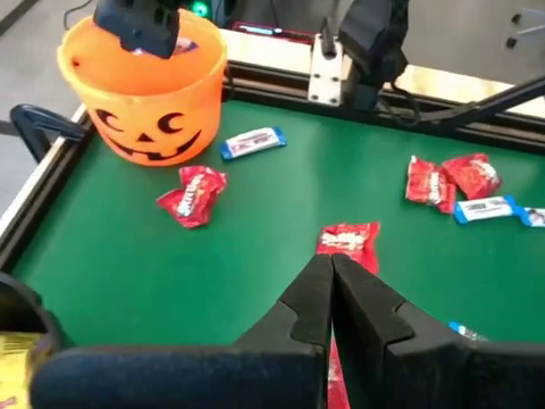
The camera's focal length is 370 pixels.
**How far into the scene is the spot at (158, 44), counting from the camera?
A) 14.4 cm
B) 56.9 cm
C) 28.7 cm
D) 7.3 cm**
C) 28.7 cm

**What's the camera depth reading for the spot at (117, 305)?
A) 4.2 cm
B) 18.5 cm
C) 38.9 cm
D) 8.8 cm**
C) 38.9 cm

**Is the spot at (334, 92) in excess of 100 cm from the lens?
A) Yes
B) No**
B) No

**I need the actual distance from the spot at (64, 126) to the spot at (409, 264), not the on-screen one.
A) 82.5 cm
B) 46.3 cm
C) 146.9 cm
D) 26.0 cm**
B) 46.3 cm

